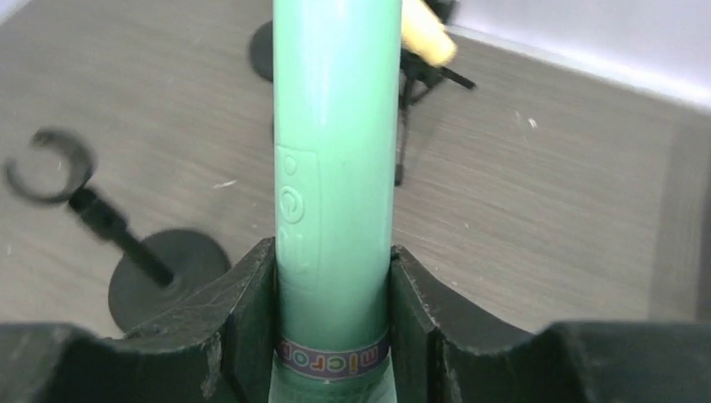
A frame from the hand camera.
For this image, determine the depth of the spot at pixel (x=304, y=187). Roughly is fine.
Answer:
4 inches
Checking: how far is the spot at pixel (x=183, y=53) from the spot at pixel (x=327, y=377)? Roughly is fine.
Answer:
21 inches
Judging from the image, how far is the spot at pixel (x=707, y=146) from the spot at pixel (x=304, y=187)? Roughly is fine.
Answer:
22 inches
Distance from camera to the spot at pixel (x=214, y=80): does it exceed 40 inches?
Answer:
No
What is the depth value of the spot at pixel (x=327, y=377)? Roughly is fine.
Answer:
4 inches
